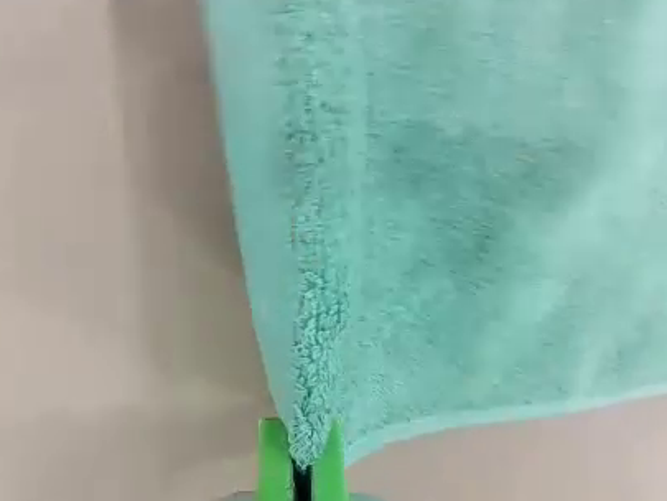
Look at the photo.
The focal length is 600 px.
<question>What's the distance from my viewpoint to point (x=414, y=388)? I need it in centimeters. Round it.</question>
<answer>About 17 cm</answer>
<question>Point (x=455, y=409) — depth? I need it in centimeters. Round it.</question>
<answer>About 18 cm</answer>
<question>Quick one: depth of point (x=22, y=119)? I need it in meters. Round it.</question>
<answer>About 0.14 m</answer>
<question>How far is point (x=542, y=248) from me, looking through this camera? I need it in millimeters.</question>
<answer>About 162 mm</answer>
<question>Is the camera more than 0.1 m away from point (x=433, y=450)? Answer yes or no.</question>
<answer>Yes</answer>
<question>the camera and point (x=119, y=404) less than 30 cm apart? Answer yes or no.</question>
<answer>Yes</answer>
